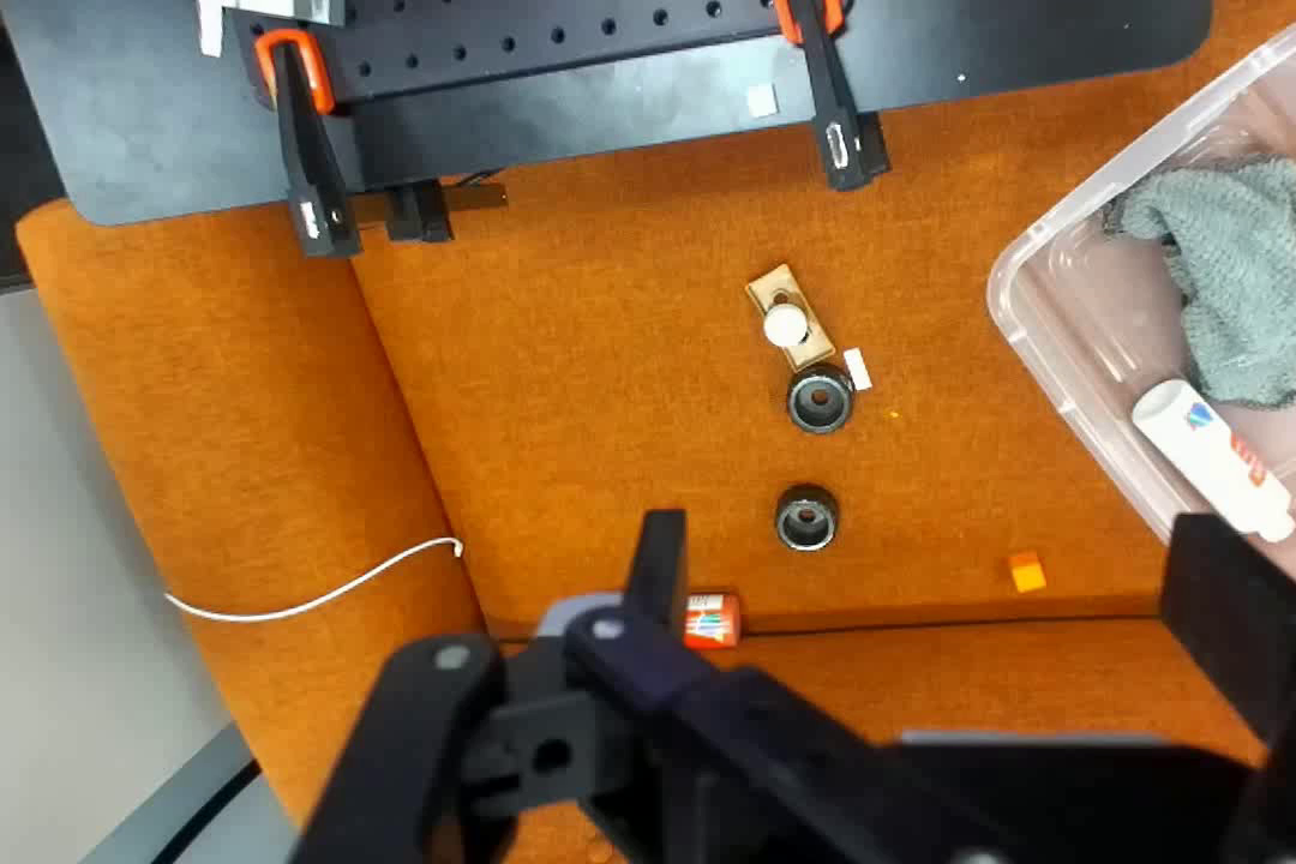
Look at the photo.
- Longest side of the white bottle at (1205, 455) — how long? Use centimeters. Number only.
= 17.4
- the white bottle at (1205, 455) broader than 7 centimeters
= No.
- How far apart, point to point, are the white bottle at (1205, 455) and the orange cube at (1025, 574)? Use centimeters. Number only.
= 19.7
